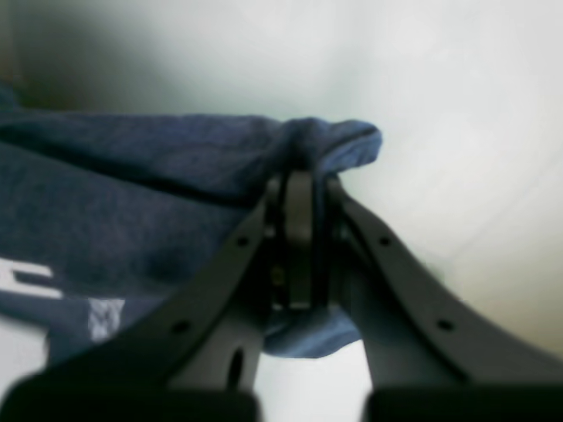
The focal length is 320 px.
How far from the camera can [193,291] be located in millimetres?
69

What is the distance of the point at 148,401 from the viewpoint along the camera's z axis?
0.038 metres

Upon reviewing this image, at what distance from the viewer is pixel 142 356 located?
5.2 cm

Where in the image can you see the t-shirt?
[114, 193]

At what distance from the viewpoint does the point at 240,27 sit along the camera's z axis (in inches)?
9.50
